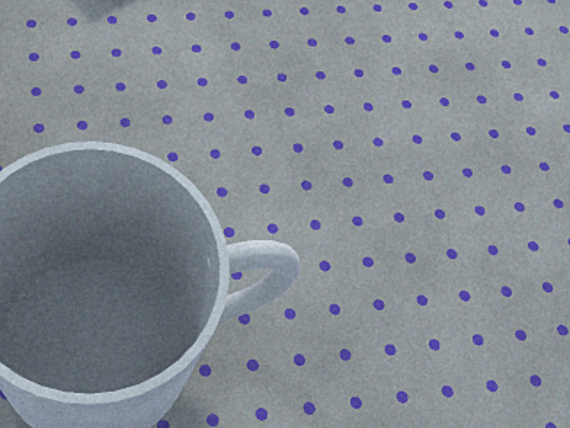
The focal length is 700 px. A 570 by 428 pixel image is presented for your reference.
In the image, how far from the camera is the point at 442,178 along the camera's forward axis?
0.386 m

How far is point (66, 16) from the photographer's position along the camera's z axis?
14.75 inches

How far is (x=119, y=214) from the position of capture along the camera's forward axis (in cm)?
27.2

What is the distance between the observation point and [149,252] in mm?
295

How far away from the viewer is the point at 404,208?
37.2 centimetres

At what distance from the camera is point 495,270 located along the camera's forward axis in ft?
1.212

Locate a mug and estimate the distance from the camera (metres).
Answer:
(98, 287), 0.311 metres
